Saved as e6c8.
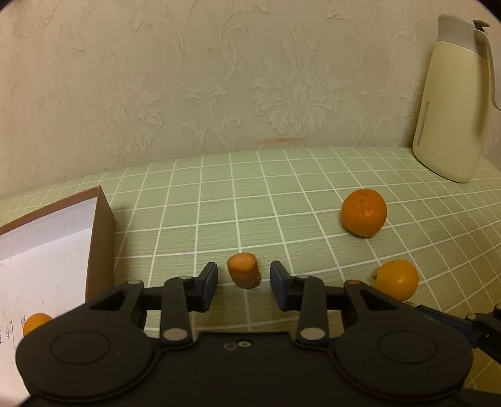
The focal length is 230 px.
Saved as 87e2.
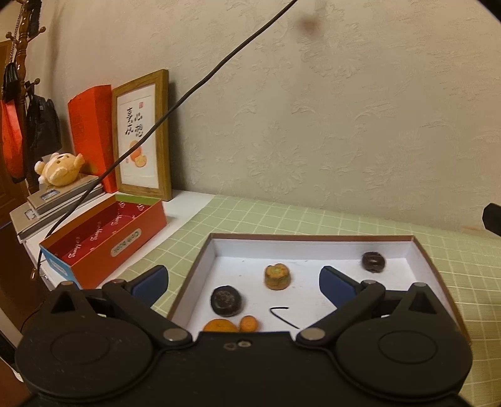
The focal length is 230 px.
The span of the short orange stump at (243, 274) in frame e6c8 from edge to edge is 2.0 centimeters.
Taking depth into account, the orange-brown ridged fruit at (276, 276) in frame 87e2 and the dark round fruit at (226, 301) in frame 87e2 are 7.3 centimeters apart.
